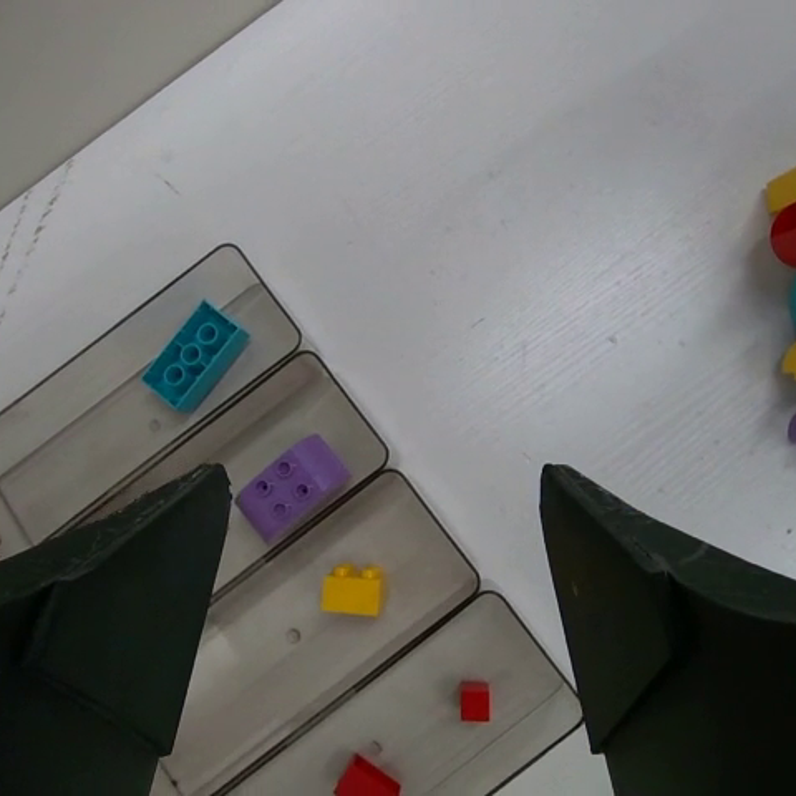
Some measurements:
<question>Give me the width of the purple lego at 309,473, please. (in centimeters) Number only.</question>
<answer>3.5</answer>
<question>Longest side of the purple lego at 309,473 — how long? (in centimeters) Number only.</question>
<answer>5.9</answer>
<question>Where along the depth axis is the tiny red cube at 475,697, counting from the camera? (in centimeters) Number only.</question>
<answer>35.0</answer>
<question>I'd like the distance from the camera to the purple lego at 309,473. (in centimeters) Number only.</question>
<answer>35.7</answer>
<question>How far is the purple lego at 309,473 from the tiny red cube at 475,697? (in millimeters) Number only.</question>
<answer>151</answer>
